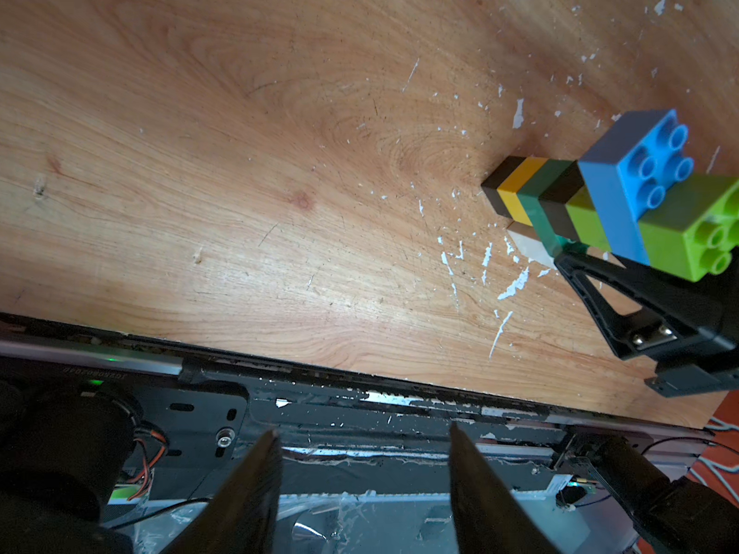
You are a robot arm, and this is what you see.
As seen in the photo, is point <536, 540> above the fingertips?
no
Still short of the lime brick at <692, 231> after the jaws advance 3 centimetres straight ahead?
yes
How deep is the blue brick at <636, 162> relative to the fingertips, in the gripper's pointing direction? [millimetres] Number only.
77
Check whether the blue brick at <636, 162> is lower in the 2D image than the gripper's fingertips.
no
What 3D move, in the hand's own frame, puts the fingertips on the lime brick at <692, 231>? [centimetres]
14.0 to the right, 4.2 up and 6.1 forward
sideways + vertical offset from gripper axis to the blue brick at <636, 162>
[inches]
4.7 to the right and 2.6 up
